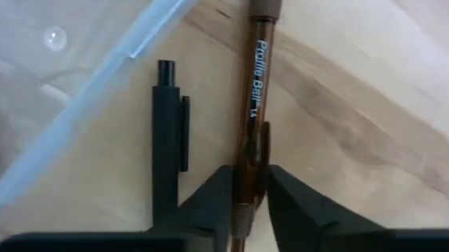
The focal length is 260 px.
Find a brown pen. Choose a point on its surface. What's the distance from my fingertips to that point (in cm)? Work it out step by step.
Where the fingertips would meet: pixel (254, 180), depth ≈ 10.9 cm
Brown pen: pixel (252, 151), depth ≈ 9.0 cm
Ahead = object depth - fingertip depth = 9.0 - 10.9 = -1.9 cm
Right of the fingertips ≈ -0.3 cm
Down from the fingertips ≈ -1.3 cm
Straight-line distance = √(ahead² + right² + down²) = √((-1.9)² + (-0.3)² + (-1.3)²) = 2.3 cm
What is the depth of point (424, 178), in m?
0.118
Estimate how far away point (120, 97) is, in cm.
8.4
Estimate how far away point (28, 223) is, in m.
0.088
